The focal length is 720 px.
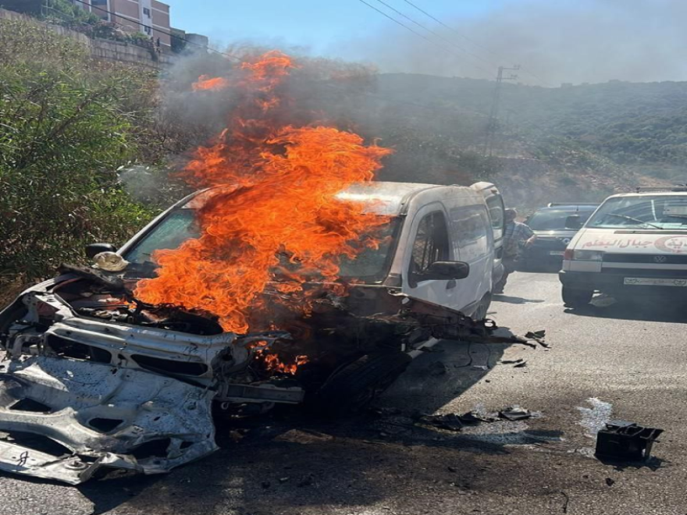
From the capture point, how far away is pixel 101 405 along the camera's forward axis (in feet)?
14.2

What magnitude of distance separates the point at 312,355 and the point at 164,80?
5.70 metres

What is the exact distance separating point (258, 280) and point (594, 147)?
5345cm

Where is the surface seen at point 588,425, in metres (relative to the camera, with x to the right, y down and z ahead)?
(1.85, 1.27, 5.48)

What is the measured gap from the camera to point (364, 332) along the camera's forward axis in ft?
16.6

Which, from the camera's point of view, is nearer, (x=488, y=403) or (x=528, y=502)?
(x=528, y=502)

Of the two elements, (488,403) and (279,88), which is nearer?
(488,403)

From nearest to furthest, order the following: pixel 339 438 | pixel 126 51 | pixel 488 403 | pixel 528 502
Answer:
pixel 528 502 → pixel 339 438 → pixel 488 403 → pixel 126 51

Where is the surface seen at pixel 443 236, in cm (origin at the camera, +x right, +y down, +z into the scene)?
(96, -20, 691)

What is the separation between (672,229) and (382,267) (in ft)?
22.9

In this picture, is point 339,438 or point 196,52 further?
point 196,52

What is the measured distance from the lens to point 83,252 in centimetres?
907

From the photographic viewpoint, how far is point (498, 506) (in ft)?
12.7

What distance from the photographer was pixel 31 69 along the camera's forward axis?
9.11 meters

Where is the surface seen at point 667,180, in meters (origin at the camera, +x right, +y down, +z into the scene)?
(19.73, -4.68, 44.09)

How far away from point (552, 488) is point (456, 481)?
1.77ft

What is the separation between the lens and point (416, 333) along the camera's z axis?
537 centimetres

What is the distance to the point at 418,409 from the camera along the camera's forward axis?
5.89 metres

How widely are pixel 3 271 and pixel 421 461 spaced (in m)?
6.09

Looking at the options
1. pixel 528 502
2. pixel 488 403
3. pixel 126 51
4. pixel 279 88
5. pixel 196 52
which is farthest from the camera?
pixel 126 51

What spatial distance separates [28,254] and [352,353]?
5087 millimetres

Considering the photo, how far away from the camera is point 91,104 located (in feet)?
28.9

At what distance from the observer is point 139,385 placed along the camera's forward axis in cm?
444
